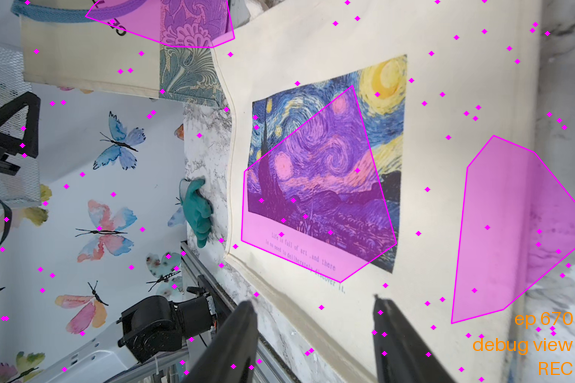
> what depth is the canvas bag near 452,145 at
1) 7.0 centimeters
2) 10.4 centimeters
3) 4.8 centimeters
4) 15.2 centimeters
4) 15.2 centimeters
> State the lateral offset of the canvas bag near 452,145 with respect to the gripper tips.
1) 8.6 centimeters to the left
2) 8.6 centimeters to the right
2) 8.6 centimeters to the right
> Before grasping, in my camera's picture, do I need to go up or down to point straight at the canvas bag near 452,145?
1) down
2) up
2) up
